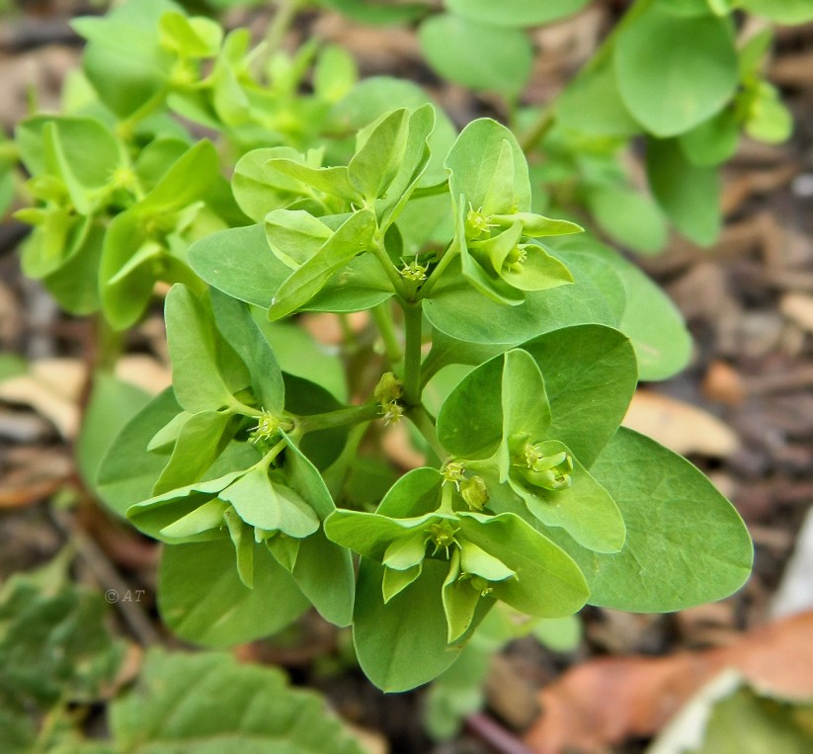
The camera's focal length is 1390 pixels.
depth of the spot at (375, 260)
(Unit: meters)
Approx. 0.111 meters
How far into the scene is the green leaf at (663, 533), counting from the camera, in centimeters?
Approx. 11.6 centimeters
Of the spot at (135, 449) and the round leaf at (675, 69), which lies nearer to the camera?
The spot at (135, 449)
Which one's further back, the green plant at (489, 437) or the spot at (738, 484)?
The spot at (738, 484)
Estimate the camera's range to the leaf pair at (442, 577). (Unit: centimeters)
Approx. 11.5 centimeters
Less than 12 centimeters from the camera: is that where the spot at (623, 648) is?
No
